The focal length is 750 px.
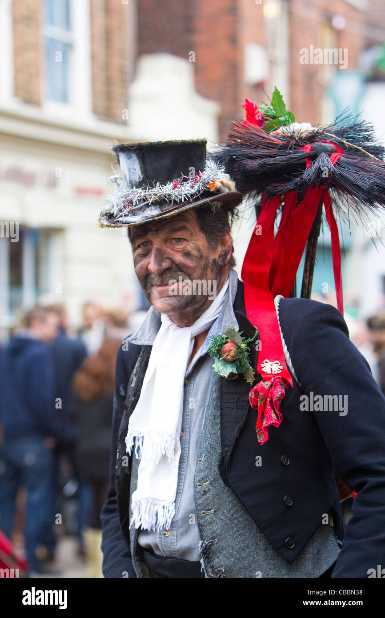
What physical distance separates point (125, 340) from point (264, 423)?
0.68 m

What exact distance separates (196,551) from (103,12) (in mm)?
10706

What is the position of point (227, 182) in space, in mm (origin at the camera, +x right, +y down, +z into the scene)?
(102, -369, 2193)

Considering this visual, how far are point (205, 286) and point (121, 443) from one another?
1.84 ft

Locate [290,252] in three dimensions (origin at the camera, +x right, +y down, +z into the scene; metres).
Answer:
(0.30, -0.17, 2.28)

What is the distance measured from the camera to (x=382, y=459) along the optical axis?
1.79 meters

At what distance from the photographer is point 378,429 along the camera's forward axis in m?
1.83

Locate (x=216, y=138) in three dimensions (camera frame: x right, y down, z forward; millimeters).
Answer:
(449, -3166, 13914)

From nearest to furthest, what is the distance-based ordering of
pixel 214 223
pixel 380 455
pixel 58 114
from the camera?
pixel 380 455, pixel 214 223, pixel 58 114

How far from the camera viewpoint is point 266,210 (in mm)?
2268

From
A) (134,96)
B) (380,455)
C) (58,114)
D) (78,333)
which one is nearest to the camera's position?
(380,455)

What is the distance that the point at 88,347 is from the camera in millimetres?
7297

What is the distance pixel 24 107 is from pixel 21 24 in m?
1.08

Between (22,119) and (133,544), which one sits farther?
(22,119)

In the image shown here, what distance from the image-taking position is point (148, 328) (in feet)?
7.82

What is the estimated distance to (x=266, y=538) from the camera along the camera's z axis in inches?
76.5

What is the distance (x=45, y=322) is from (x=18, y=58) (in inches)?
184

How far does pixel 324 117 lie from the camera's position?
17766 millimetres

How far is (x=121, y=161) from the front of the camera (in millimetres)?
2262

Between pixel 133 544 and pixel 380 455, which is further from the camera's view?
pixel 133 544

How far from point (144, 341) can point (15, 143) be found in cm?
812

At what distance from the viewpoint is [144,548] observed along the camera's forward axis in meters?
2.23

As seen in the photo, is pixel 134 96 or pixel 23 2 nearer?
pixel 23 2
